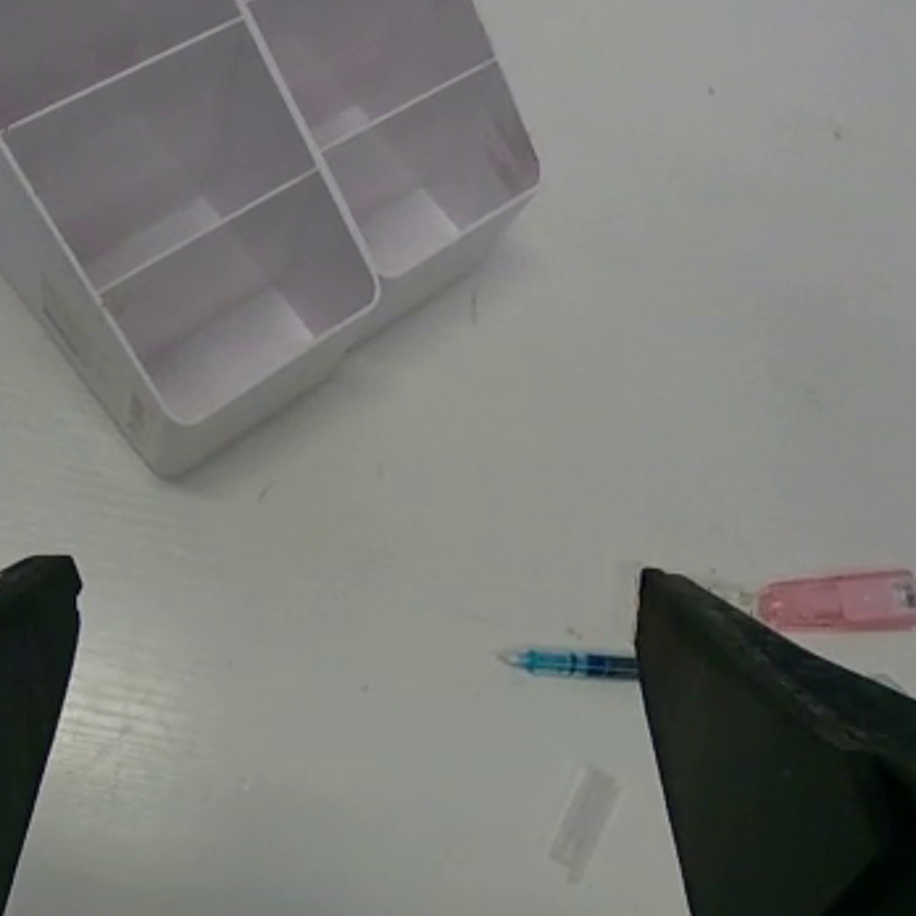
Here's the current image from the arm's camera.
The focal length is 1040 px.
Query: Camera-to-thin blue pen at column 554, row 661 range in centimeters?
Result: Approx. 42.4 centimetres
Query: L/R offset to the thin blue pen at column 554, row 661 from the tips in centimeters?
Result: Right: 7.1 centimetres
